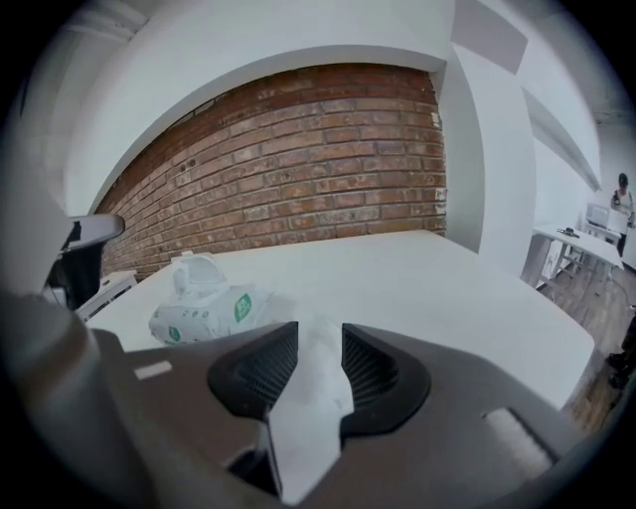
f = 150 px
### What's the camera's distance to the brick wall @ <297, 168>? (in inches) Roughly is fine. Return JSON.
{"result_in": 19}

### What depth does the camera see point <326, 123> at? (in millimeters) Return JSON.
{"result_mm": 415}

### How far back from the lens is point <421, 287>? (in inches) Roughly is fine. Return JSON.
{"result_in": 9}

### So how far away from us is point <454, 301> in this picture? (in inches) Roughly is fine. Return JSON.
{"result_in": 7}

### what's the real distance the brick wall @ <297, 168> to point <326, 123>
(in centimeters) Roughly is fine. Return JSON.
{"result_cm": 19}

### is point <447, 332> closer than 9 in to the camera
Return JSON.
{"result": true}

